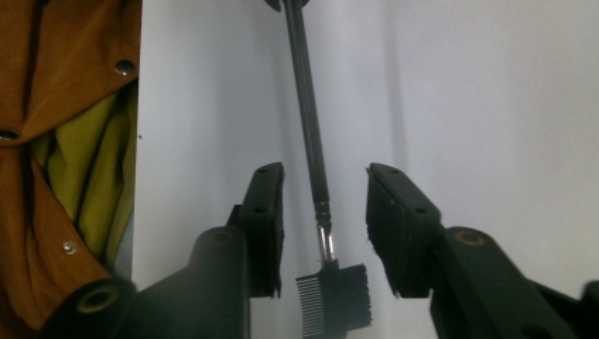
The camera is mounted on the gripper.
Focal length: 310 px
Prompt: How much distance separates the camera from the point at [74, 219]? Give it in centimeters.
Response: 22.9 cm or so.

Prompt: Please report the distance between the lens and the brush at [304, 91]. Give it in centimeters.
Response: The camera is 11.2 cm from the brush at [304, 91].

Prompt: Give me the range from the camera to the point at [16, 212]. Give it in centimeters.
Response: That's 21.4 cm.

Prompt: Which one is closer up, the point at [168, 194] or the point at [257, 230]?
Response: The nearer one is the point at [257, 230].

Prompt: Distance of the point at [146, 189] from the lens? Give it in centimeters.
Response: It's 18.0 cm away.

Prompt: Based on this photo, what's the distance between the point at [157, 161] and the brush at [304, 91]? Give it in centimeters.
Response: Somewhere around 11.2 cm.

